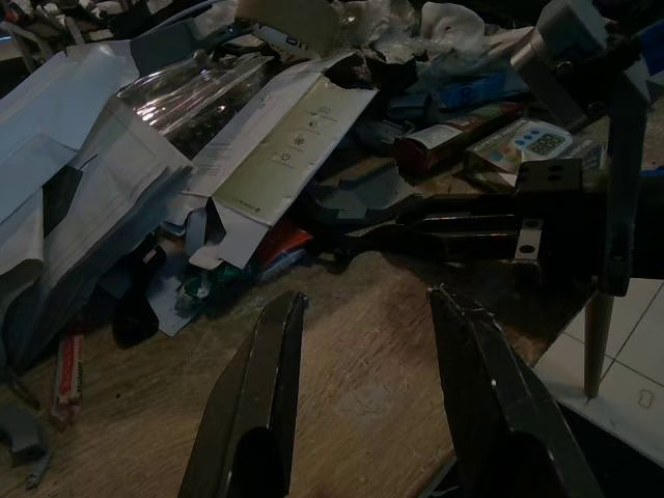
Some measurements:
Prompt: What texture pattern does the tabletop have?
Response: Woodgrain

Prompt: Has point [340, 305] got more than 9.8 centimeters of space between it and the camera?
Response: yes

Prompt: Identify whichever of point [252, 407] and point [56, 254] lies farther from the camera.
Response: Point [56, 254], by depth.

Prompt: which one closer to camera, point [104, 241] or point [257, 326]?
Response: Closer: point [257, 326]

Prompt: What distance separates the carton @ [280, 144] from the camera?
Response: Somewhere near 26.8 centimeters.

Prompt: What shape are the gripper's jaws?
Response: Long and tapered, narrowing at the tips

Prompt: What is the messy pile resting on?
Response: A wooden table

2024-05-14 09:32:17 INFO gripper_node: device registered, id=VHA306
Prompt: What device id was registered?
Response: The registered device id is VHA306.

